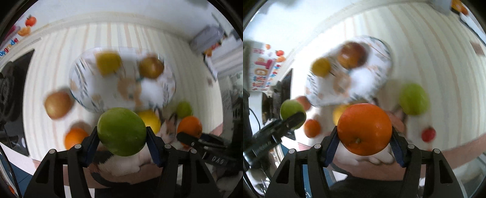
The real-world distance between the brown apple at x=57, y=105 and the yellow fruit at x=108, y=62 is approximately 138 millimetres.
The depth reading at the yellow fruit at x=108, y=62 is 185 millimetres.
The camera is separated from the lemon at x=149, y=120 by 173 millimetres.
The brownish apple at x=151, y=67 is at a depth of 193 millimetres.
